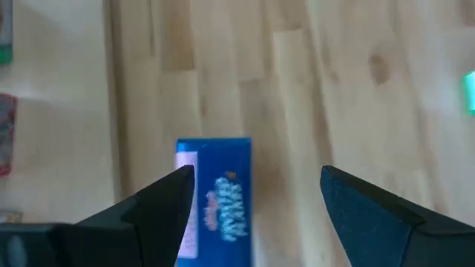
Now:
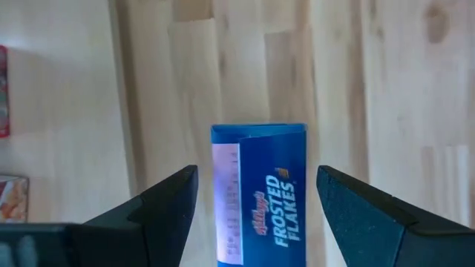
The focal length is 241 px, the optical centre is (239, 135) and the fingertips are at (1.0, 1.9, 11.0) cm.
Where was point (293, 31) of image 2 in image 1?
[262, 79]
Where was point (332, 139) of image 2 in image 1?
[303, 168]
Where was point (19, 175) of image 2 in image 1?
[14, 211]
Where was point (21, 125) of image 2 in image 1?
[20, 164]
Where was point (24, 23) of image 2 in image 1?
[33, 76]
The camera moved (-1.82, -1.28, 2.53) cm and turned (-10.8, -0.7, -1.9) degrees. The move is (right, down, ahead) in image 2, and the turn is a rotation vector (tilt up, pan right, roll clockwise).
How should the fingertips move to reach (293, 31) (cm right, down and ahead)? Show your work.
In image 1: (262, 79)
Lens distortion: small
With the camera's turn undone = (262, 79) rotated by (10.8, 0.7, 1.9) degrees = (269, 29)
Parallax in x = 269 - 293 = -24 px
Pixels from centre = 269 - 239 = 30 px
Depth = (focal length * move right - pixels from centre * move ahead) / parallax = (241 * (-1.82) - 30 * 2.53) / (-24) = (-438.62 - 75.9) / (-24) = -514.52 / (-24) = 21.4 cm
Right of the camera = (x - centre x) * depth / focal length = (293 - 239) * 21.4 / 241 = 4.8 cm
Down from the camera = (y - centre y) * depth / focal length = (31 - 135) * 21.4 / 241 = -9.2 cm
From the fingertips = (right, down, depth) - fingertips = (4.8, -9.2, 21.4) - (1.0, 1.9, 11.0) = (3.8, -11.1, 10.4) cm
Between the fingers? no
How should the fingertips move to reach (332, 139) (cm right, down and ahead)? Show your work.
In image 1: (303, 168)
Lens distortion: small
With the camera's turn undone = (303, 168) rotated by (10.8, 0.7, 1.9) degrees = (305, 125)
Parallax in x = 305 - 332 = -27 px
Pixels from centre = 305 - 239 = 66 px
Depth = (focal length * move right - pixels from centre * move ahead) / parallax = (241 * (-1.82) - 66 * 2.53) / (-27) = (-438.62 - 166.98) / (-27) = -605.6 / (-27) = 22.4 cm
Right of the camera = (x - centre x) * depth / focal length = (332 - 239) * 22.4 / 241 = 8.6 cm
Down from the camera = (y - centre y) * depth / focal length = (139 - 135) * 22.4 / 241 = 0.4 cm
From the fingertips = (right, down, depth) - fingertips = (8.6, 0.4, 22.4) - (1.0, 1.9, 11.0) = (7.6, -1.5, 11.4) cm
Between the fingers? no
